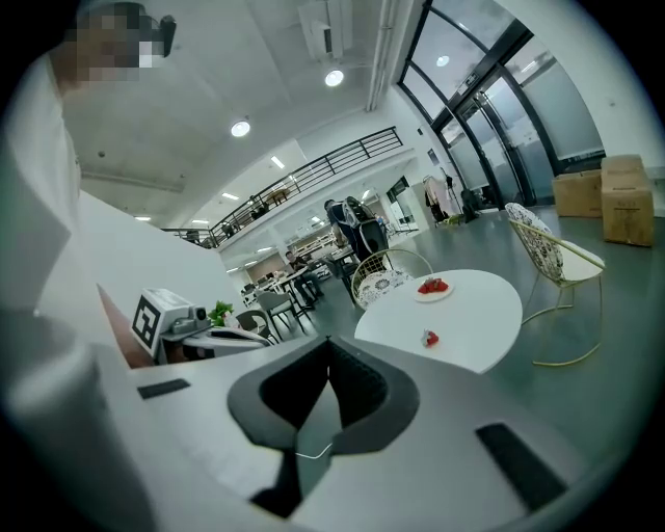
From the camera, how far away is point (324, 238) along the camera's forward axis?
5.066m

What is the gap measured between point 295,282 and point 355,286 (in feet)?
7.759

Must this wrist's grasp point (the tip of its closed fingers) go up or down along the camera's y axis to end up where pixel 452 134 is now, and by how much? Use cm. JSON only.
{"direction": "up", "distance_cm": 323.4}

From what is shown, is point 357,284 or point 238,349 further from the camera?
point 357,284

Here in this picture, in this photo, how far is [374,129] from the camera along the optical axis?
4266 mm

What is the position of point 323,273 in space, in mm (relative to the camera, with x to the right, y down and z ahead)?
(-248, 343, 4601)

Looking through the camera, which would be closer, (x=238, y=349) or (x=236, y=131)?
(x=238, y=349)

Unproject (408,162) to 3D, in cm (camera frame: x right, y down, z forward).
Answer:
(267.9, -347.8, 463.6)

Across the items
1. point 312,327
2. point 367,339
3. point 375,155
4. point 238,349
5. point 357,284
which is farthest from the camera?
point 375,155

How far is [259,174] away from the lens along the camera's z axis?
4.898 m

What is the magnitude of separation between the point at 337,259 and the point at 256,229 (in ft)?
12.591

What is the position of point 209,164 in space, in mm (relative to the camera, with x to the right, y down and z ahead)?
(-4078, -3244, 3934)

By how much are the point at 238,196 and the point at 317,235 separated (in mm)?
3414

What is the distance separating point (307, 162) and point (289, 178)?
79.6 centimetres

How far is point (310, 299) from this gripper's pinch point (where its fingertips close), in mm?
3278

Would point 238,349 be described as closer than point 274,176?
Yes

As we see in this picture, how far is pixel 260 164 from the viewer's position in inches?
187.50

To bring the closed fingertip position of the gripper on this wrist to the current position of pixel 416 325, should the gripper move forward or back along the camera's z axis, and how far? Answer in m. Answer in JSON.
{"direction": "forward", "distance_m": 0.289}

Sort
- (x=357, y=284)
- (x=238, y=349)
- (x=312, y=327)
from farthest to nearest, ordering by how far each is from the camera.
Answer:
1. (x=312, y=327)
2. (x=357, y=284)
3. (x=238, y=349)

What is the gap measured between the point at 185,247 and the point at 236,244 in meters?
2.760

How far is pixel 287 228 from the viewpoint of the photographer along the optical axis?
5117 millimetres

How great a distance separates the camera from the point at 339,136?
14.446 feet

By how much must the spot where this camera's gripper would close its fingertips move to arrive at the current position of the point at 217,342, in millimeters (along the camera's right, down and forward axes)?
(-135, 47, 51)

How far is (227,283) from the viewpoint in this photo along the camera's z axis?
133.55 inches

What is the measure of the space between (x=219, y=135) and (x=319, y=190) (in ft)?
11.918

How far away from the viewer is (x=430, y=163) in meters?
3.721

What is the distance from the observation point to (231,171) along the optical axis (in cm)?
446.2
